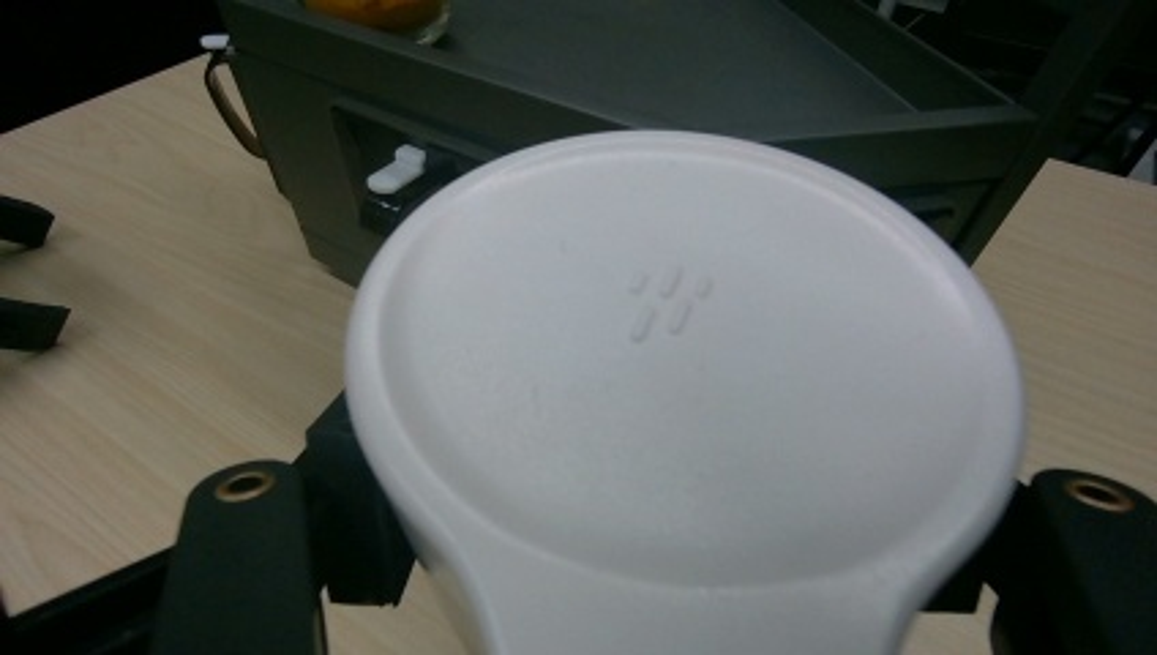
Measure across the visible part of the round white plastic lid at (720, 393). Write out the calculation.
Actual size ≈ 8.0 cm
Opposite edges: (347, 393), (1021, 393)
Apparent size = 1021 - 347 = 674 px
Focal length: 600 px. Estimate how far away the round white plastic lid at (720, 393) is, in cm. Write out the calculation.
Depth = focal length × actual size / apparent size = 600 × 8.0 / 674 = 7.1 cm
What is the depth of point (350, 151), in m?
0.231
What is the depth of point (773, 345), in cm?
7.6
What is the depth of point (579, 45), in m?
0.246
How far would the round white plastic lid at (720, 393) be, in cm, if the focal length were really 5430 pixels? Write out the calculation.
Depth = focal length × actual size / apparent size = 5430 × 8.0 / 674 = 64.5 cm
